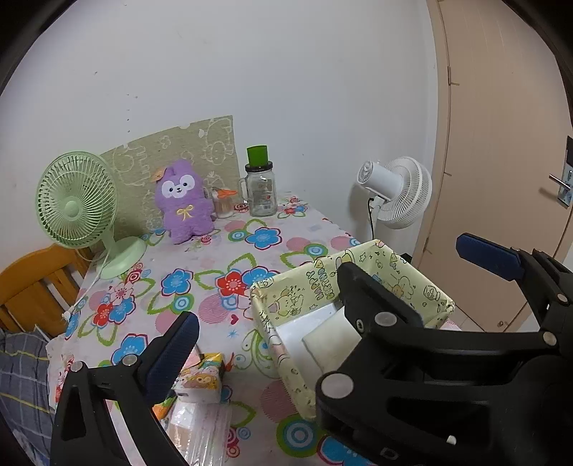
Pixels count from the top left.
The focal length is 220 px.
the point at [176, 290] or the point at [358, 170] in front	point at [176, 290]
the point at [172, 347] distance from lens (meters)	0.08
less depth (the point at [452, 122] vs the point at [149, 293])	point at [149, 293]
